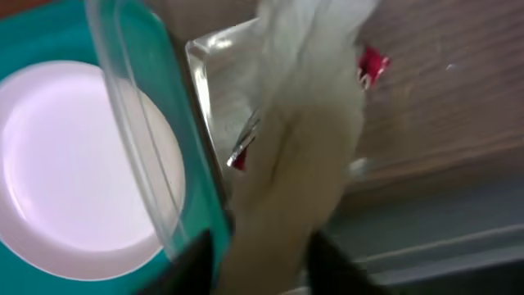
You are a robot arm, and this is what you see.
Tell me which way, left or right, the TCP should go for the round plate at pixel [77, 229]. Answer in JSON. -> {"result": "left"}
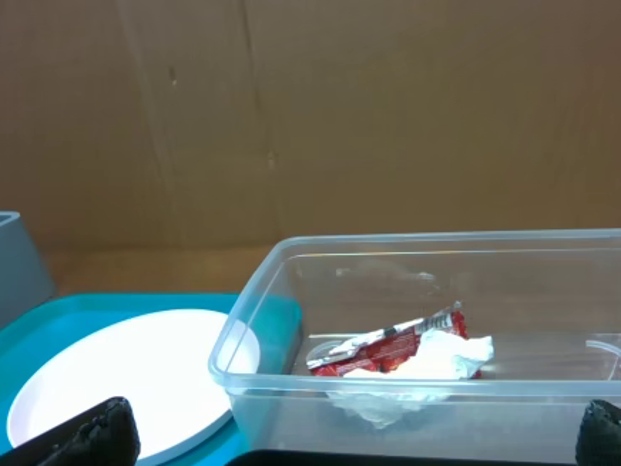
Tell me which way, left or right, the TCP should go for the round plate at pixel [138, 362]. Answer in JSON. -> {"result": "left"}
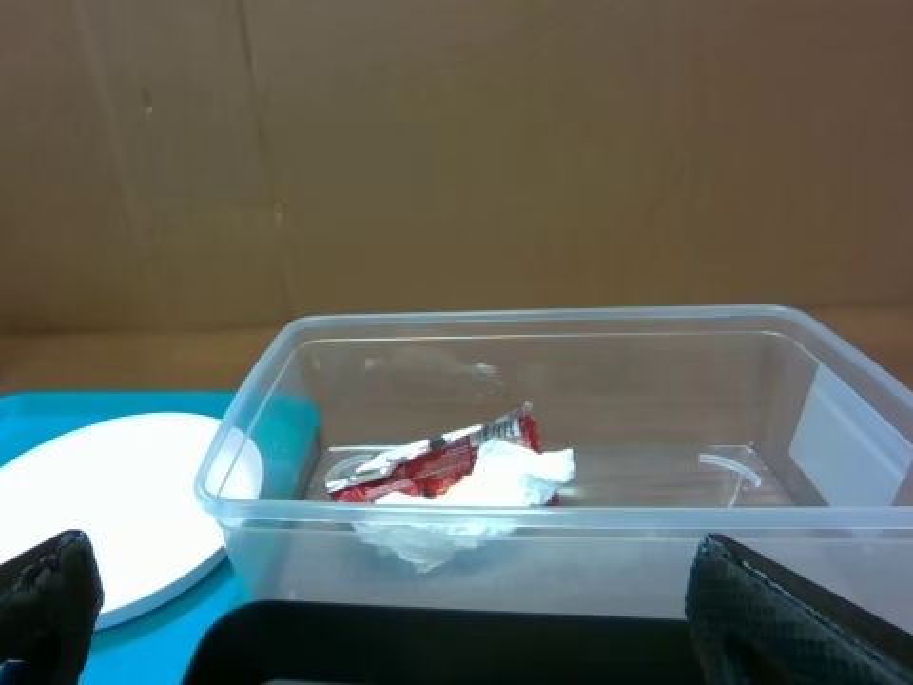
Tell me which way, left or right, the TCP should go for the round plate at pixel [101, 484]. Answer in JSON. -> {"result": "left"}
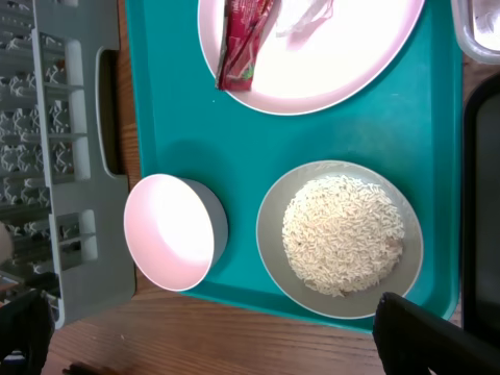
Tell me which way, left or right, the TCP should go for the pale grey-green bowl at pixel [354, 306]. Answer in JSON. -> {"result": "right"}
